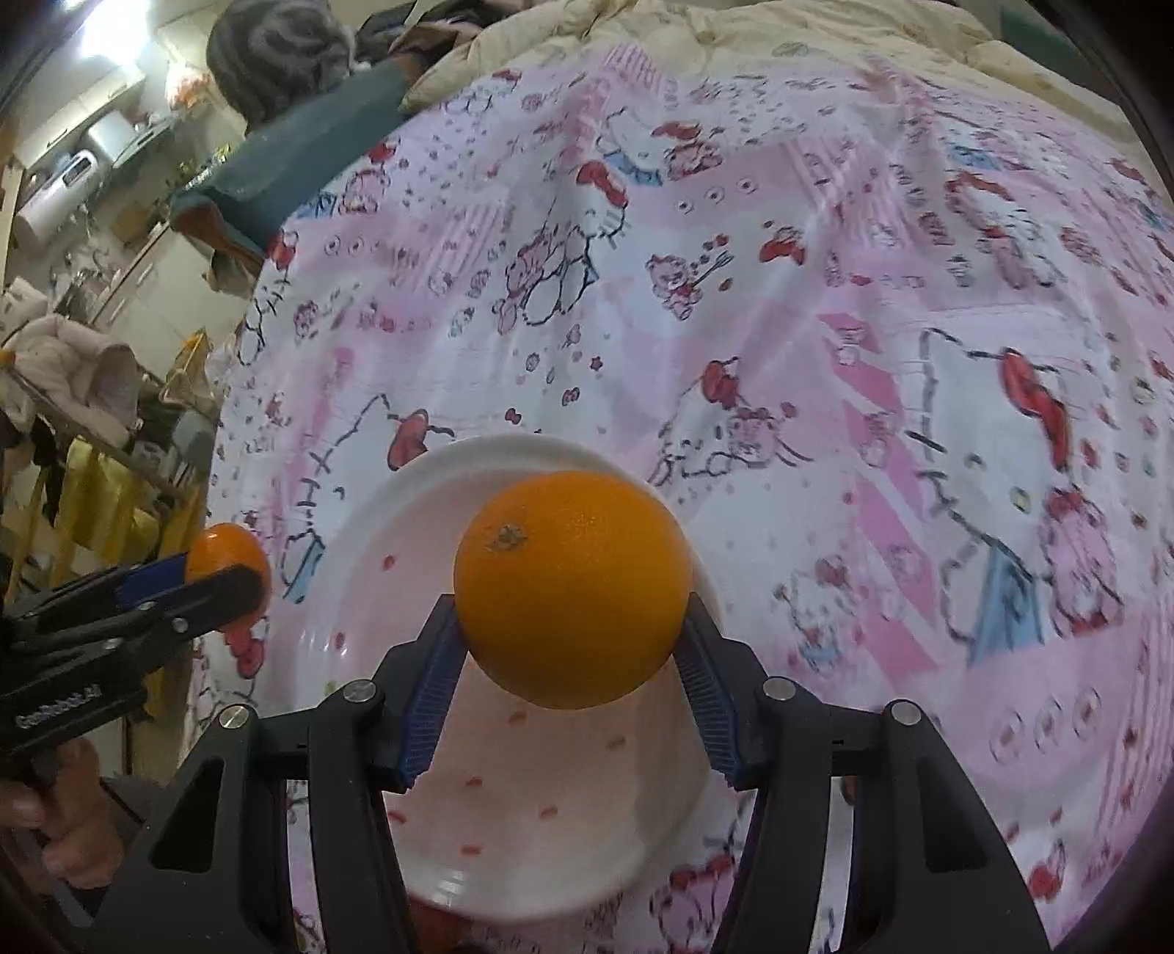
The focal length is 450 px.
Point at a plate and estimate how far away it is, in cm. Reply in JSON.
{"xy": [536, 813], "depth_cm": 14.2}
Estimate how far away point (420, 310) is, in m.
0.284
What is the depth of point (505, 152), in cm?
34.0
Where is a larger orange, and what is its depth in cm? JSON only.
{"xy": [572, 571], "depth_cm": 9.3}
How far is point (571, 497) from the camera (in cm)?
10.2
